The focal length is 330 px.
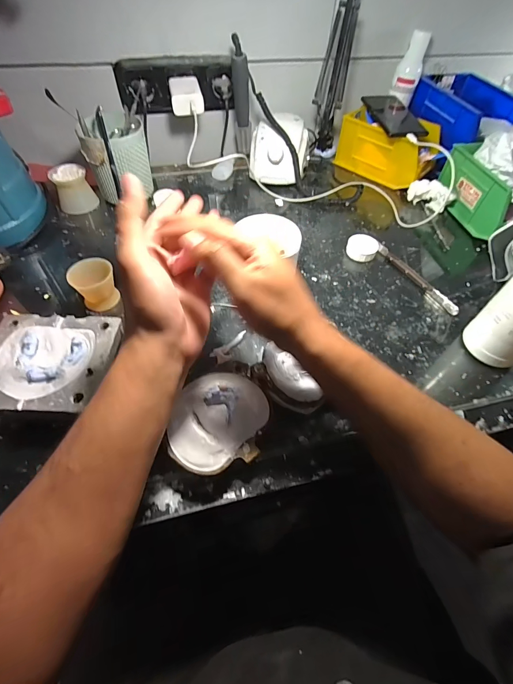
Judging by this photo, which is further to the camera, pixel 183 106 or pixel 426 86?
pixel 426 86

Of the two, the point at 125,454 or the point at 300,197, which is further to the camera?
the point at 300,197

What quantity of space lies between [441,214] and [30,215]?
69.4 cm

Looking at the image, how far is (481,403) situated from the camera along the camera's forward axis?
0.369 metres

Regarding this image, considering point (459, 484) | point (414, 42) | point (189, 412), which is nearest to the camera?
point (459, 484)

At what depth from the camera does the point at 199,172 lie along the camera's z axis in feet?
2.099

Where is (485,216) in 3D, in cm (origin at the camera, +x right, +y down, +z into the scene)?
(37.1, -20.3, 52.8)

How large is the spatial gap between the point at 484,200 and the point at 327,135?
321 millimetres

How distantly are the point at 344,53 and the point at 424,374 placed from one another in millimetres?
551

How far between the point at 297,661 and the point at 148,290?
0.335 m

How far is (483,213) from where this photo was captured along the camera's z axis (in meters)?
0.529

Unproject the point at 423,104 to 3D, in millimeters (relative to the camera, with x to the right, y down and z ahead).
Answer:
(346, -492, 675)

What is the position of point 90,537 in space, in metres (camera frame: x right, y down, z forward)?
(-0.112, 0.131, 0.219)

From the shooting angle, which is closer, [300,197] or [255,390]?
[255,390]

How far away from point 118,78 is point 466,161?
60.7cm

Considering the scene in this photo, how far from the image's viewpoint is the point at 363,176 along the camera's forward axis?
0.650 meters

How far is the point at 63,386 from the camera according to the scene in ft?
1.035

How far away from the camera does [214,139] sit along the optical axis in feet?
2.172

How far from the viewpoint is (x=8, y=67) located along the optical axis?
0.502 meters

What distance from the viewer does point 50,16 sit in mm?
503

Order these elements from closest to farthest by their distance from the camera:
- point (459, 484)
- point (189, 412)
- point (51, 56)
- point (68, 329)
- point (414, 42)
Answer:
point (459, 484), point (189, 412), point (68, 329), point (51, 56), point (414, 42)

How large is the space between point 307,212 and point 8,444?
54.5cm

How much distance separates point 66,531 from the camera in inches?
8.34
